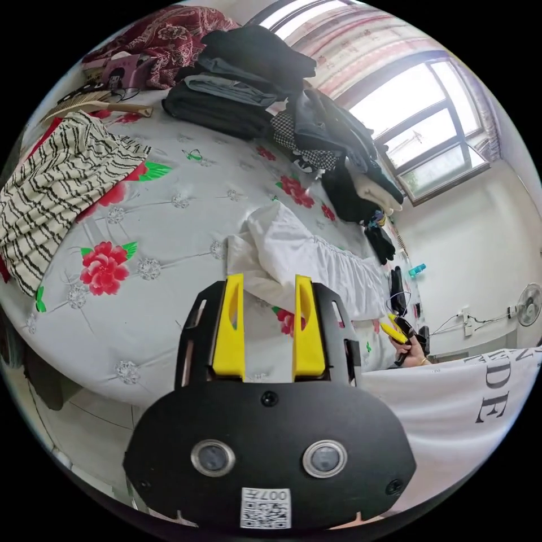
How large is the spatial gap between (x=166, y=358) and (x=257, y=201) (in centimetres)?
34.1

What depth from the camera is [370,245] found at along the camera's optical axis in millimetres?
725

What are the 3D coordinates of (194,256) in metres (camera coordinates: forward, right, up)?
(0.221, -0.117, 0.029)

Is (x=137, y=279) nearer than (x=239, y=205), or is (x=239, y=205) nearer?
(x=137, y=279)

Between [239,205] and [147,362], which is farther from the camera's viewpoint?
[239,205]

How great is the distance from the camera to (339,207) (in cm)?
58.4

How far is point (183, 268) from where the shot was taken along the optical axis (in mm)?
206

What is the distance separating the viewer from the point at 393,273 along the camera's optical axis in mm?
729

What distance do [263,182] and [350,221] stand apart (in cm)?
42.4

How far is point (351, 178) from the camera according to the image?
0.566m

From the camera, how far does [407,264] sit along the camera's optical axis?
5.016 ft

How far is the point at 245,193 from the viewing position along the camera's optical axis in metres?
0.325

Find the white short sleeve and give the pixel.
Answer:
(307, 262)

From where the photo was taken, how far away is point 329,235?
481 millimetres

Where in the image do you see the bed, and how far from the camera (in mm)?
(169, 226), 209 mm

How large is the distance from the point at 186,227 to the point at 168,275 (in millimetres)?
83

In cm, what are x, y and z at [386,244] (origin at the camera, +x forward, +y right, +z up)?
(70.8, 60.4, 16.2)

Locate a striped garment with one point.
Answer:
[56,186]

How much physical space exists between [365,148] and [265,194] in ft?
1.290

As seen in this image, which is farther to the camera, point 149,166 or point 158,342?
point 149,166
